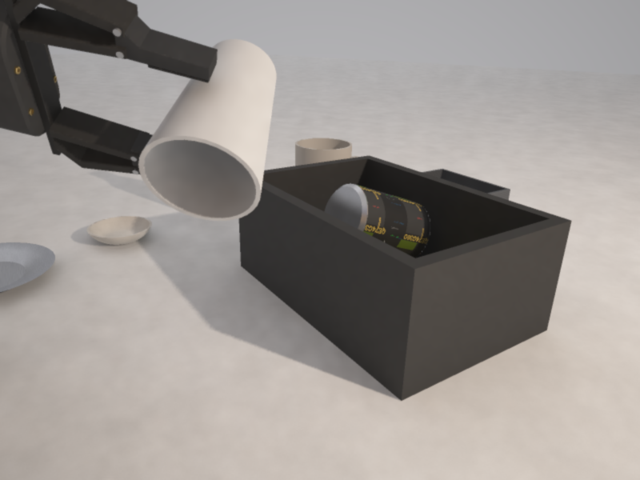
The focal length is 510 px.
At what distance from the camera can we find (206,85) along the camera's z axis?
1.059 ft

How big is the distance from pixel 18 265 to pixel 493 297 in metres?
0.552

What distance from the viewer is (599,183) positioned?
104.1 centimetres

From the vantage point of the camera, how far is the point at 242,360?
46.3 cm

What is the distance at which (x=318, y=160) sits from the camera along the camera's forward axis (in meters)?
0.760

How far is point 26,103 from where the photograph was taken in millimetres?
337

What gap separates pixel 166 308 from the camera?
1.788 feet

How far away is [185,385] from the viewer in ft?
1.408

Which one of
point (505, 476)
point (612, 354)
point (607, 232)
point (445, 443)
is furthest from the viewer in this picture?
point (607, 232)

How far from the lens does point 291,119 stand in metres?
1.689

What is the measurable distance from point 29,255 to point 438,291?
51.6 centimetres

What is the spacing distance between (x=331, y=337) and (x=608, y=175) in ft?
2.947

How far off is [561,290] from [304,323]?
1.031 feet

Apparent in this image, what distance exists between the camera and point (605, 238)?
762mm

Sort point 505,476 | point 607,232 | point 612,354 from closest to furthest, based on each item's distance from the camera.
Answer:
point 505,476, point 612,354, point 607,232

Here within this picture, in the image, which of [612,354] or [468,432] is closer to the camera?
[468,432]

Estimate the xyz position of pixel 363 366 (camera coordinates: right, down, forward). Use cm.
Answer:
(3.9, 11.3, 45.4)

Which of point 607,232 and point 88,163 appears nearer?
point 88,163

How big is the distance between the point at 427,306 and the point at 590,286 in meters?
0.330

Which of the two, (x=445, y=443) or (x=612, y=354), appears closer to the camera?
(x=445, y=443)

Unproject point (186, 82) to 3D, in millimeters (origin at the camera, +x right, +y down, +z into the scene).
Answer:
(-713, -837, 2706)

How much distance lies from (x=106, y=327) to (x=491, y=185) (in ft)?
1.834

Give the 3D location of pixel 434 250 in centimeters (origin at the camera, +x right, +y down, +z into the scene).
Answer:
(13.8, 1.3, 61.5)
